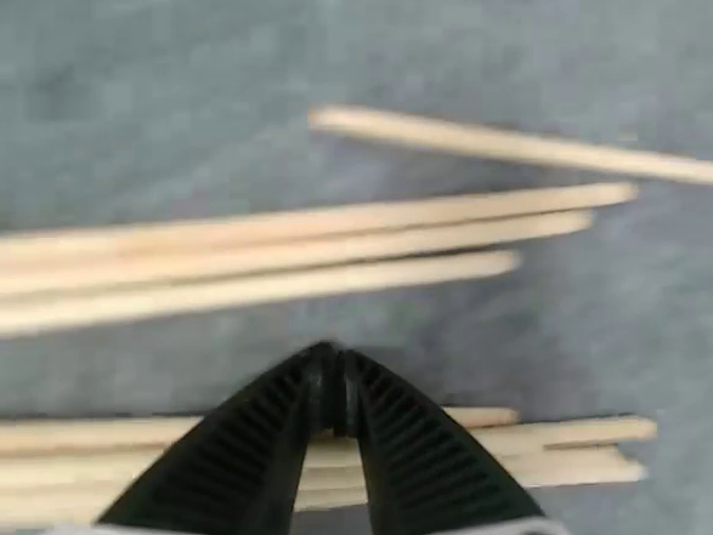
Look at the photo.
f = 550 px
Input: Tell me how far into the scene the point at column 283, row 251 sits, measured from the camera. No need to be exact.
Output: It's roughly 125 millimetres from the lens.
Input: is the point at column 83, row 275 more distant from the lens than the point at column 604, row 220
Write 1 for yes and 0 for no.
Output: 0
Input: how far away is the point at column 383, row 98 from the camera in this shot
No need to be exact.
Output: I'd estimate 133 millimetres.
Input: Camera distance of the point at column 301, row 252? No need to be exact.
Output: Roughly 127 millimetres.
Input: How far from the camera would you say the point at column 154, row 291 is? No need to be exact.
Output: Approximately 116 millimetres.
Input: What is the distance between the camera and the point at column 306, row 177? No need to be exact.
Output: The point at column 306, row 177 sits about 128 millimetres away.
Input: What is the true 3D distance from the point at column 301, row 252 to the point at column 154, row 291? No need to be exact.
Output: Around 33 millimetres, point to point.
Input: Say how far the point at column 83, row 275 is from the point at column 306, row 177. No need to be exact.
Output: They're about 52 millimetres apart.
